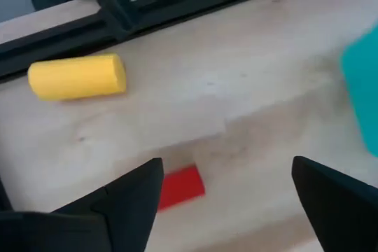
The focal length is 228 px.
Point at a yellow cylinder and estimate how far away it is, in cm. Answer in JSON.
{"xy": [78, 76], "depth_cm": 16.4}
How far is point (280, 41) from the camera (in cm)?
20.4
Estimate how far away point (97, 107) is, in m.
0.195
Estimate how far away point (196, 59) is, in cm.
20.0
